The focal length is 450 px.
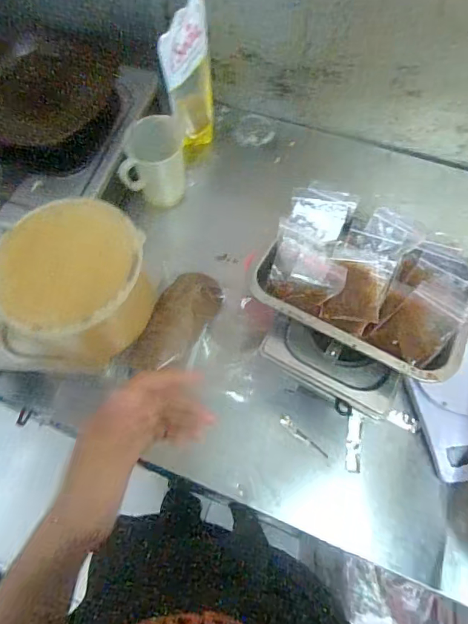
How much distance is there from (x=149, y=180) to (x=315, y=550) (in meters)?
0.853

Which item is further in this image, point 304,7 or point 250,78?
point 250,78

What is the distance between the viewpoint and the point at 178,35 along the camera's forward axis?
24.16 inches

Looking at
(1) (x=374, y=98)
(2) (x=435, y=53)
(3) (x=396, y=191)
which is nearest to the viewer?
(2) (x=435, y=53)

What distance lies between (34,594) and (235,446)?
32.2cm

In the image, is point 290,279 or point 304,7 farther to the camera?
point 304,7

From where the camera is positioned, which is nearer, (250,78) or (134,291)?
(134,291)

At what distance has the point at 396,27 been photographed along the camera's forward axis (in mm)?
634

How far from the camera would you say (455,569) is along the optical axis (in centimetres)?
62.1

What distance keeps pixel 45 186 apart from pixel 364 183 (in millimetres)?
586

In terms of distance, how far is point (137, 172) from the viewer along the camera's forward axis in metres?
0.710

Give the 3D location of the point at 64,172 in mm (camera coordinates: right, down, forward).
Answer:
(-273, -225, 686)

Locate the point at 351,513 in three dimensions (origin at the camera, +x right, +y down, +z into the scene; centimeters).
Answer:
(14.5, 24.8, 61.4)

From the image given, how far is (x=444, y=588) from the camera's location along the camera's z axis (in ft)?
1.961

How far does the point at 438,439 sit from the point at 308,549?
1.826 ft

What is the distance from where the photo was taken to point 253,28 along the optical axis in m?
0.702

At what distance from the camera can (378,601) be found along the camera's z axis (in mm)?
879

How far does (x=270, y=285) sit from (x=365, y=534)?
0.326 meters

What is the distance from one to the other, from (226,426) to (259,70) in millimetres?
600

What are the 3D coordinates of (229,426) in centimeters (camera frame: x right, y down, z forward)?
(-0.8, 15.2, 63.7)

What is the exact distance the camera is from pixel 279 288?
589 millimetres

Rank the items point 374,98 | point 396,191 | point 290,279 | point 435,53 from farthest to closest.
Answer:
point 396,191, point 374,98, point 435,53, point 290,279

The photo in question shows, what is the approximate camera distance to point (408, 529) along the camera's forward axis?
0.612m
